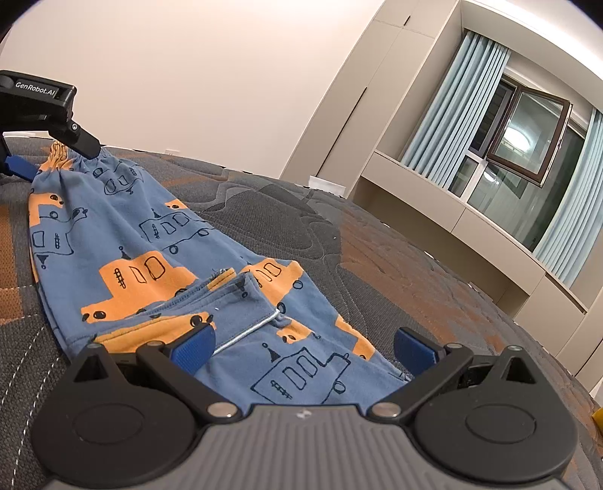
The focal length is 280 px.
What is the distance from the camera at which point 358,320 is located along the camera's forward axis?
0.299 metres

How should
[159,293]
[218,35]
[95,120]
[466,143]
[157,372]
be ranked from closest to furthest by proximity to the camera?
[157,372] < [159,293] < [95,120] < [218,35] < [466,143]

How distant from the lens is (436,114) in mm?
1891

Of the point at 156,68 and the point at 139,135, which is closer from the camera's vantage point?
the point at 156,68

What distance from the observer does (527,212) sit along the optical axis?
192.3 centimetres

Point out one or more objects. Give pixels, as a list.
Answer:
- grey quilted mattress [377,271]

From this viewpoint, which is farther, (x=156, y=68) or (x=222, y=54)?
(x=222, y=54)

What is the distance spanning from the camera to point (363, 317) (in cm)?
30.6

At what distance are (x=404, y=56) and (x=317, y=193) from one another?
1511 millimetres

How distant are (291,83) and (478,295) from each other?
1635 millimetres

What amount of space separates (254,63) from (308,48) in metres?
0.445

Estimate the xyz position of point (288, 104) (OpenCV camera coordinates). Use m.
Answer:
(-0.114, -1.057, 1.691)

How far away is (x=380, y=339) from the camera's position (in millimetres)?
281

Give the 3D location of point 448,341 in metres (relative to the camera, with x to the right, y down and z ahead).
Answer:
(0.217, 0.123, 0.374)

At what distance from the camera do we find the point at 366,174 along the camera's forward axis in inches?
70.43

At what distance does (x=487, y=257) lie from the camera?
1458 mm

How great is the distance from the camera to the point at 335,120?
1.845m

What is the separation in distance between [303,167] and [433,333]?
72.01 inches
